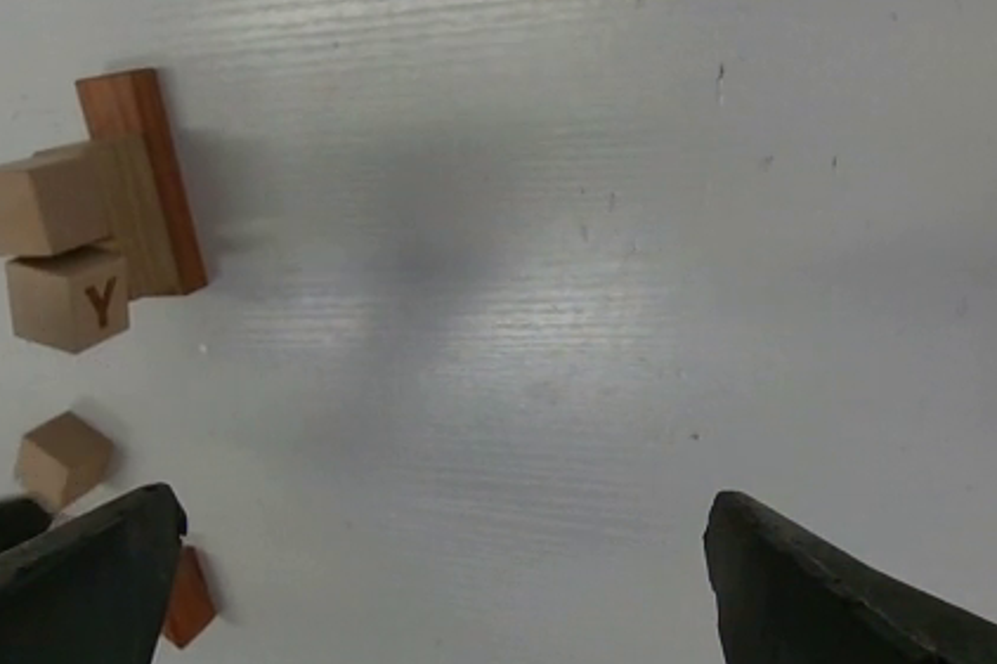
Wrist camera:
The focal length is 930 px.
Operator: 37cm forward along the gripper axis — would that still leave it short of the tower?
Robot: no
Operator: Sideways adjustment for the tower?
Robot: 13.5cm to the left to line up with the tower.
